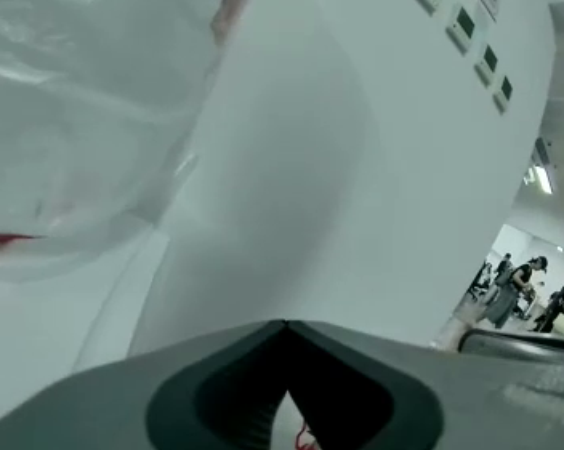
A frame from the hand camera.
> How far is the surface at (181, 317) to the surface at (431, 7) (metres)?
0.705 metres
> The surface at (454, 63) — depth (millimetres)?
359 millimetres
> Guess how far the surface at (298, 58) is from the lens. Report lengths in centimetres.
27.6 centimetres
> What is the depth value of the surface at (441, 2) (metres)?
0.298 metres
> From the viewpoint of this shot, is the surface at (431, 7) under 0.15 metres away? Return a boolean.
False
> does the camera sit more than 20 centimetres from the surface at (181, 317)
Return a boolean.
True
